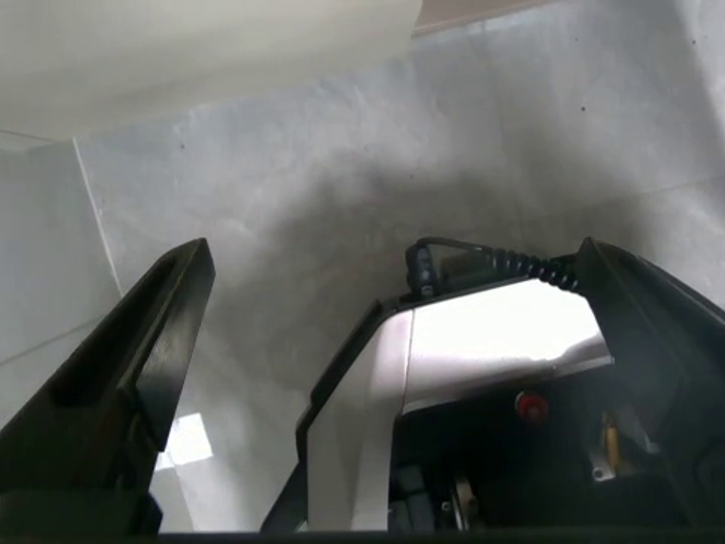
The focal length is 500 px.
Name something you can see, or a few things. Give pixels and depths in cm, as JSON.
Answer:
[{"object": "grey floor", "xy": [331, 136], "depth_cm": 64.4}]

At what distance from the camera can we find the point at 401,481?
509mm

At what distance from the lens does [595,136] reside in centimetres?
65.2

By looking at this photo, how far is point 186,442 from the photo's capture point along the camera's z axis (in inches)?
28.01

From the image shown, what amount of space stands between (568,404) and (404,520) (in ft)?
0.67

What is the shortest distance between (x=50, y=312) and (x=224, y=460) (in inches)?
13.13

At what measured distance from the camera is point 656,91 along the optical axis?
64.3cm

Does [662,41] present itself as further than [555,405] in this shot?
Yes

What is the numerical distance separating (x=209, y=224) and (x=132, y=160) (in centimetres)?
12.7

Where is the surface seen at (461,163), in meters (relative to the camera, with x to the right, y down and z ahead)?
(0.131, -0.144, 0.655)

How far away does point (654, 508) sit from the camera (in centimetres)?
46.0

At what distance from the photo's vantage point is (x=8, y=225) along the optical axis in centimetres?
48.8

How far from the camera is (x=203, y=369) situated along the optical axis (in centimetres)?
69.1

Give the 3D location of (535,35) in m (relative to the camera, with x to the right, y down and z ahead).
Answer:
(0.222, -0.304, 0.632)

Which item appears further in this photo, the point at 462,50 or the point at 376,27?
the point at 462,50

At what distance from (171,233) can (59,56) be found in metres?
0.35

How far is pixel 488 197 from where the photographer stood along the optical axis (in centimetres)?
66.3
